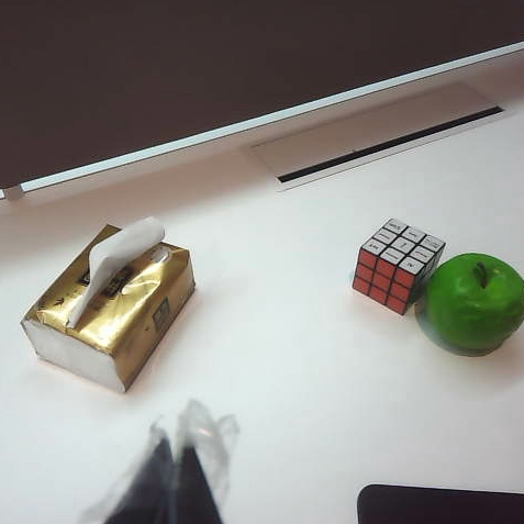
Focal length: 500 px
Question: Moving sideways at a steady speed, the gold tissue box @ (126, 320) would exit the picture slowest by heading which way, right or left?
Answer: Right.

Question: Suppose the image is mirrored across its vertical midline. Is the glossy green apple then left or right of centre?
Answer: Left.

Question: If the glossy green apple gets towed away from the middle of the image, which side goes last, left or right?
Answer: Left.

